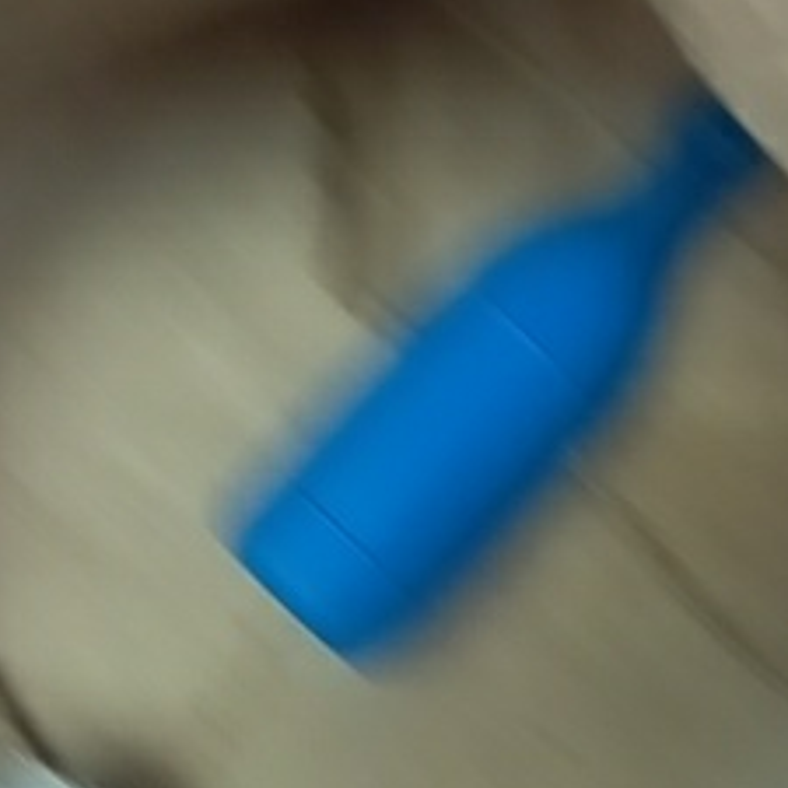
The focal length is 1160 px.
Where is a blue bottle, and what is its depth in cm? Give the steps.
Location: (523, 358)
Edge pixels: (442, 303), (590, 432)
Span in pixels = √((590 - 442)² + (432 - 303)²) = 196 px
Actual span ≈ 3.1 cm
Depth = focal length × actual span / span in pixels = 1160 × 3.1 / 196 = 18.3 cm
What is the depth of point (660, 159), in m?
0.190
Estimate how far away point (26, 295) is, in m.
0.206
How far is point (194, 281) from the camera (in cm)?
20.6
